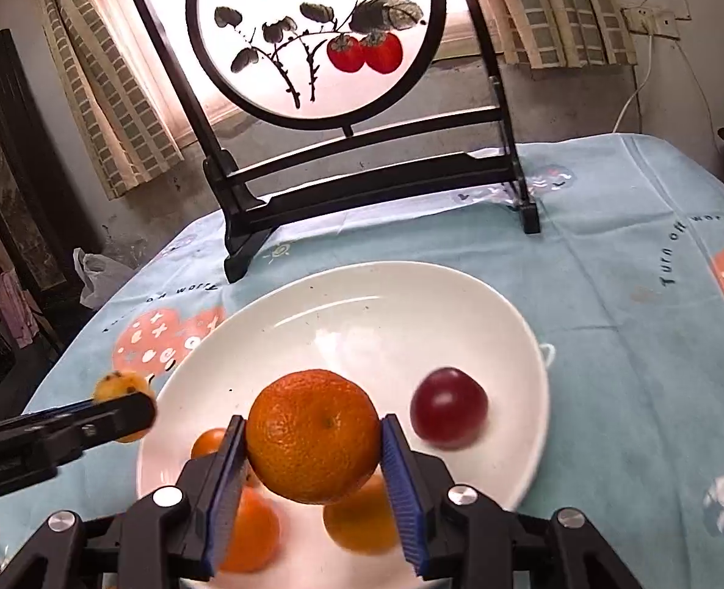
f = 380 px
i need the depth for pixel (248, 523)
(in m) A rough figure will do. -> 0.14
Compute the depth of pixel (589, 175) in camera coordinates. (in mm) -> 388
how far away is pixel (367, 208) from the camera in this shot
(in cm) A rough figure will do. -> 48
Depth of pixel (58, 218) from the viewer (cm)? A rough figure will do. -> 114
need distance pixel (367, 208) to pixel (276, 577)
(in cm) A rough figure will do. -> 42
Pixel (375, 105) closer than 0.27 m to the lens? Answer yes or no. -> No.
